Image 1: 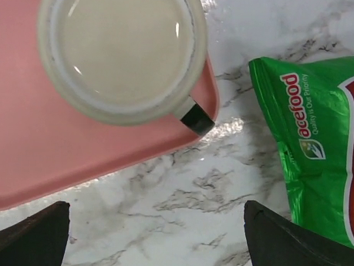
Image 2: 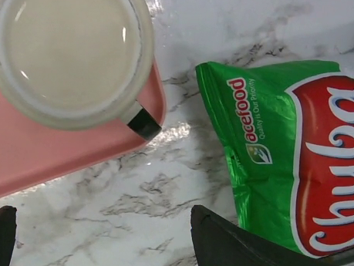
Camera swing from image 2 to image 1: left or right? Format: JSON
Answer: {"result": "left"}
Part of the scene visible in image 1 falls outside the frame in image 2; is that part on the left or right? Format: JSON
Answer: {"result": "left"}
